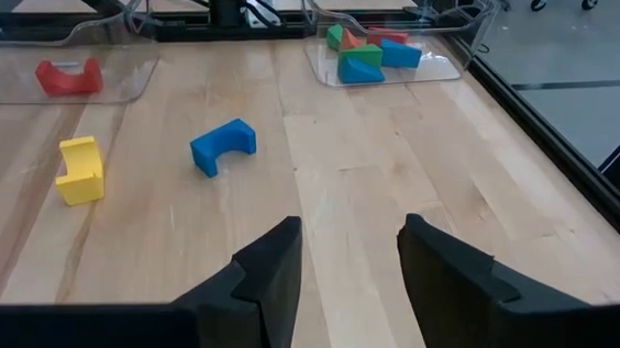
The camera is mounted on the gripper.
Estimate the camera's range to the surface at (451, 88).
That's 507 millimetres.
Please give distance of the surface at (366, 322) from the surface at (597, 186).
Roughly 284 millimetres in a straight line.
If you stretched a string from the surface at (51, 120) straight to the surface at (451, 88), how long would it be?
I'd say 514 millimetres.
Is the surface at (424, 138) out past 200 millimetres from the camera? Reply YES or NO.
YES.
I need to know: is the surface at (366, 322) over 400 millimetres from the camera? Reply YES or NO.
NO.
Of the surface at (67, 170) and the surface at (230, 118), which is a longer way from the camera?
The surface at (230, 118) is more distant.
how far away is the surface at (597, 186) from the camera in this shot
Approximately 353 millimetres.
